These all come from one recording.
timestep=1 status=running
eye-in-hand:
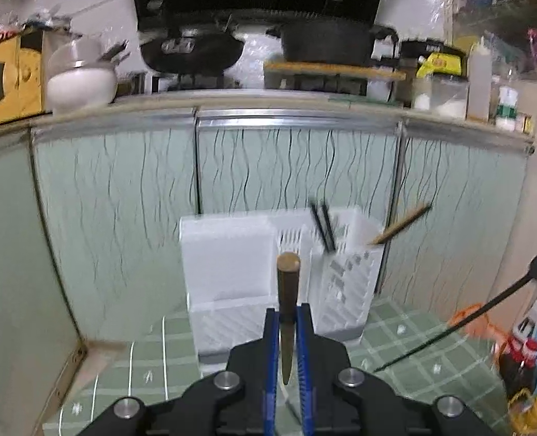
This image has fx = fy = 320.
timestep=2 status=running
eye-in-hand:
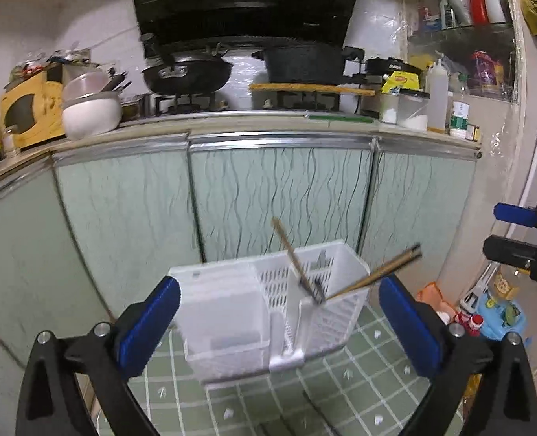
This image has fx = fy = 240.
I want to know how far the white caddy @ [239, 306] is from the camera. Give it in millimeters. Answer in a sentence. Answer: Measured from the camera, the white caddy @ [239, 306] is 253 mm away.
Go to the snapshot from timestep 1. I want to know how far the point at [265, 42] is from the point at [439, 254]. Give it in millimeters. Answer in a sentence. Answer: The point at [265, 42] and the point at [439, 254] are 970 mm apart.
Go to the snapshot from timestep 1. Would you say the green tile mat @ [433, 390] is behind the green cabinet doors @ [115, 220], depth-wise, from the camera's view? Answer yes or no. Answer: no
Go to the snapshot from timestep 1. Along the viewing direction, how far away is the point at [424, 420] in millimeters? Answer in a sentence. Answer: The depth at the point at [424, 420] is 60 mm.
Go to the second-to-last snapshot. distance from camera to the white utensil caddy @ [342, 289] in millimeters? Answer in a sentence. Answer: The z-distance from the camera to the white utensil caddy @ [342, 289] is 381 mm.
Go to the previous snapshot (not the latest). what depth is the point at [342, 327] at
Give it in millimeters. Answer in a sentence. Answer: The point at [342, 327] sits 411 mm from the camera.
